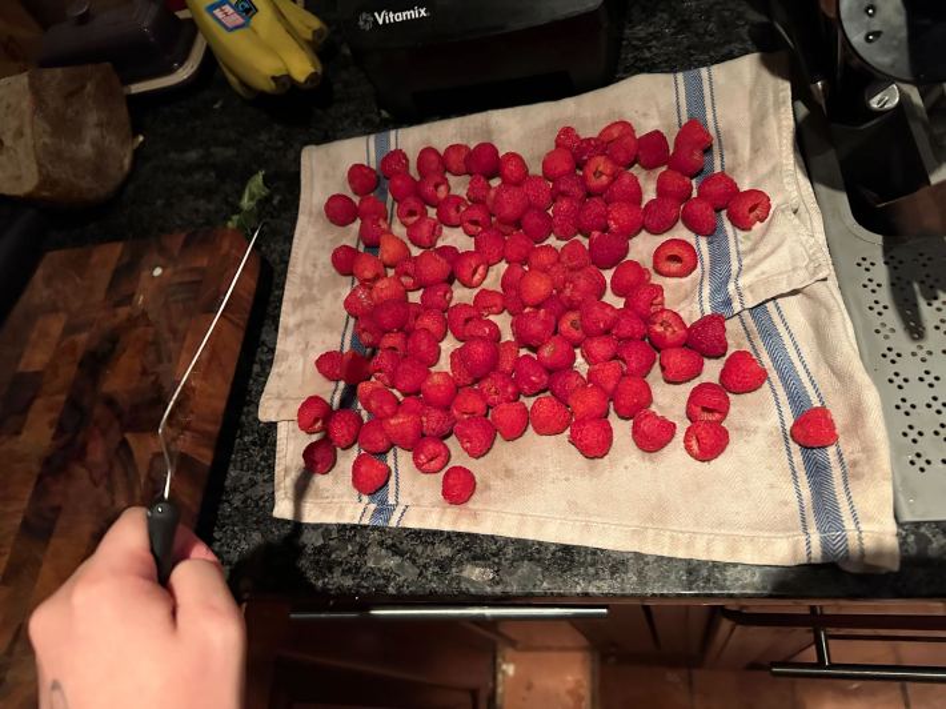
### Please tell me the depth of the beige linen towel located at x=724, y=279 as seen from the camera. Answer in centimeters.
The estimated depth of the beige linen towel located at x=724, y=279 from the camera is 56.0 cm.

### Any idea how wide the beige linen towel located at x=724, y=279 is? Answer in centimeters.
Edge to edge, the beige linen towel located at x=724, y=279 spans 35.7 cm.

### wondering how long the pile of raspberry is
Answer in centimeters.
Along its longest axis, the pile of raspberry measures 33.0 cm.

